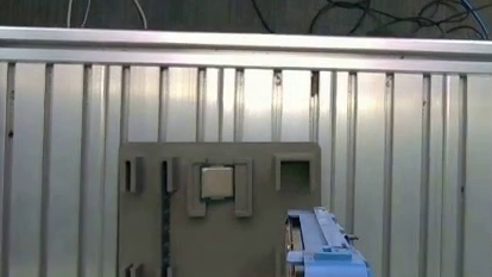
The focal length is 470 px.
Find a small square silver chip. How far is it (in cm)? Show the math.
Pixel: (218, 182)
Endpoints: (216, 165), (216, 200)
Span in the image = 200 - 165 = 35 px
True span: about 3.5 cm
Distance = focal length * true span / span in the image = 470 * 3.5 / 35 = 47.0 cm
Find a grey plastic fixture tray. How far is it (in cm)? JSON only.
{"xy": [218, 258], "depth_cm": 48.6}
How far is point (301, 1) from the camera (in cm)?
134.4
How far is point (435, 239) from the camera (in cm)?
50.3
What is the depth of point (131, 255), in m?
0.484
